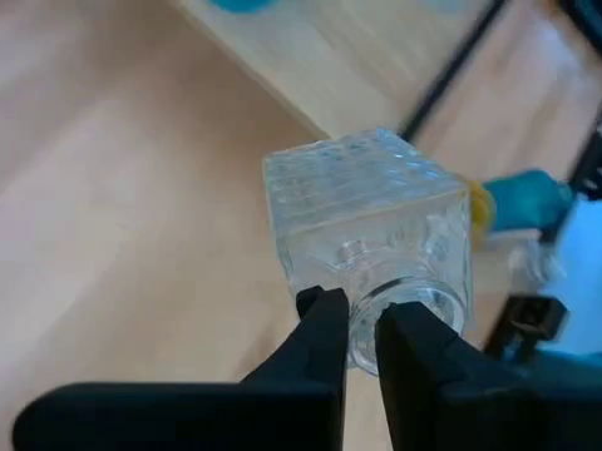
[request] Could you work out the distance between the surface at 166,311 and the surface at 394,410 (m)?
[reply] About 0.306 m apart.
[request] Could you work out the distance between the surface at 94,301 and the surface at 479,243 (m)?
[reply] About 0.352 m apart.
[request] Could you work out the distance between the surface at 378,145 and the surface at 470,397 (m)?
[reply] About 0.118 m apart.
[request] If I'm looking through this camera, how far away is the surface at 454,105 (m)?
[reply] I'd estimate 0.486 m.
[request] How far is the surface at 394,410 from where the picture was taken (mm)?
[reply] Approximately 79 mm.
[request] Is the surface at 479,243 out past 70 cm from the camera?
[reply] nope
